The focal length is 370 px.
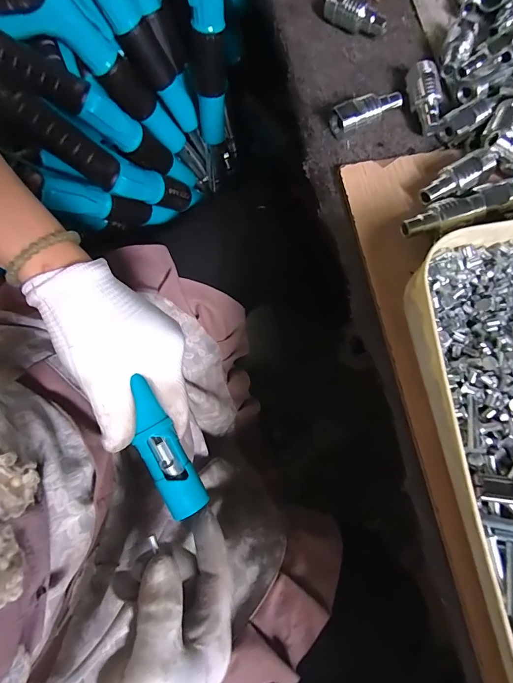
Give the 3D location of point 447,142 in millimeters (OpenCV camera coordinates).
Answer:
(140, -147, 271)

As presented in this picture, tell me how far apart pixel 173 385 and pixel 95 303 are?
7.5 centimetres

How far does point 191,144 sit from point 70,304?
1.173 ft

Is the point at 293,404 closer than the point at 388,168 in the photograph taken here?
No

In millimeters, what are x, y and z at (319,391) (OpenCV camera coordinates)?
(138, 110, 813)

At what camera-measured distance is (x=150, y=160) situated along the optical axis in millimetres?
419

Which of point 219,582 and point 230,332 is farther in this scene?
point 230,332

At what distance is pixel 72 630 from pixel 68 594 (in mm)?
52

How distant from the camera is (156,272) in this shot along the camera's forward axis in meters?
0.400

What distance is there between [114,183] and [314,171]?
7.10 inches

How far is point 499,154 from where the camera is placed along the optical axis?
24.3cm

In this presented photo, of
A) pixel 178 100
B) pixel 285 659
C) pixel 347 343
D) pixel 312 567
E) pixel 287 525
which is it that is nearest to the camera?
pixel 285 659

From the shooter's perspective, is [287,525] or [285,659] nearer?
[285,659]

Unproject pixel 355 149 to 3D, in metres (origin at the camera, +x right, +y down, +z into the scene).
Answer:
(0.074, -0.142, 0.275)

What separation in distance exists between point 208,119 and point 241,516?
0.455 meters

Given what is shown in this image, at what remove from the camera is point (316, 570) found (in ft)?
1.164

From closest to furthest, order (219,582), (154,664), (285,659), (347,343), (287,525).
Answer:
(154,664), (219,582), (285,659), (287,525), (347,343)

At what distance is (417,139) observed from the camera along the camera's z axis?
277mm

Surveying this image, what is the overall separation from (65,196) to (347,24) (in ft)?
0.900

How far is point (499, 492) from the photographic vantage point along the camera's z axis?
0.162 m

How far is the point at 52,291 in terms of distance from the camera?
0.226 m

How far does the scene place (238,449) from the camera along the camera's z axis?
57.1 centimetres

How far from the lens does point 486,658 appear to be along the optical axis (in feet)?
0.609
